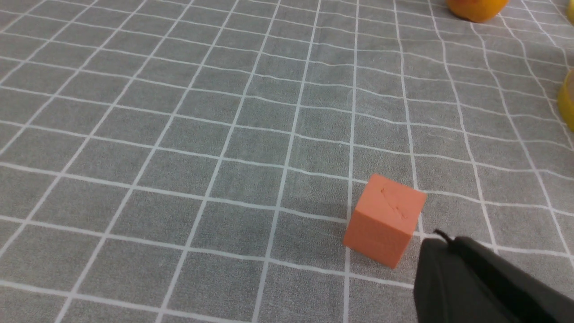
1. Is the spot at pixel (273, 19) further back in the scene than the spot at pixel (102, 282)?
yes
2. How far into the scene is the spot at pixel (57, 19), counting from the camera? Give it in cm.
40.0cm
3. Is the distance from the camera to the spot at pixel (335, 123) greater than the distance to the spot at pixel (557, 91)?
no
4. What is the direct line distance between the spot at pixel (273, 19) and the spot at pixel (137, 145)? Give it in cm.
24.3cm
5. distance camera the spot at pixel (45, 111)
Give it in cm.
30.0cm
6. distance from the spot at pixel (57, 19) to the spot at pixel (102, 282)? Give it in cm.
30.9cm
